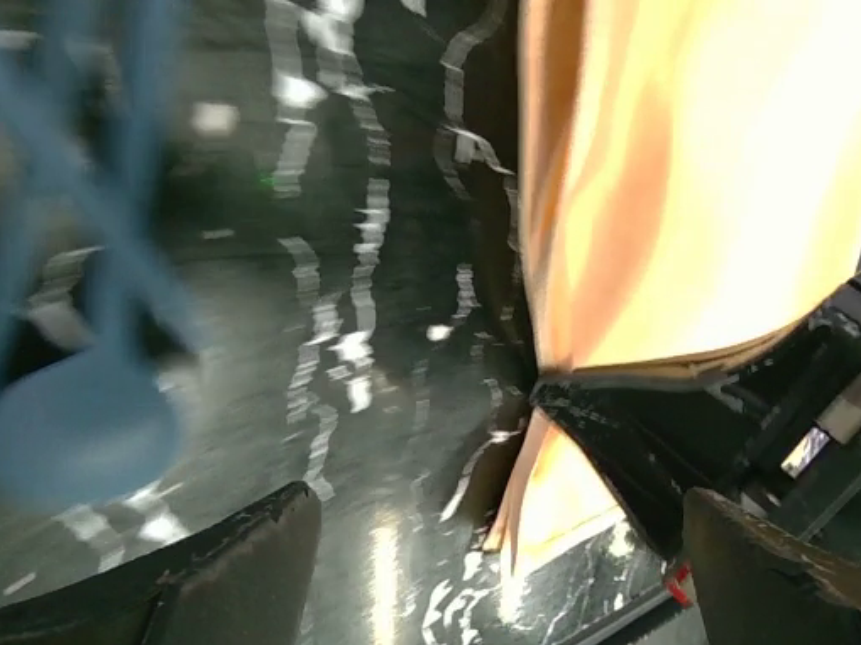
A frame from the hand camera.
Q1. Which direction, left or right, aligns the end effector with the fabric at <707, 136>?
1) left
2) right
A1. 2) right

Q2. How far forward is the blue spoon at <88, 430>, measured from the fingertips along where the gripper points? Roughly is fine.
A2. 9 millimetres

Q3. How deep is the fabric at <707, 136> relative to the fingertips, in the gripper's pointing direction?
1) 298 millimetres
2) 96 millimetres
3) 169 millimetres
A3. 3) 169 millimetres

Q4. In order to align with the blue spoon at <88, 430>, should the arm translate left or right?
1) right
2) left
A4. 2) left

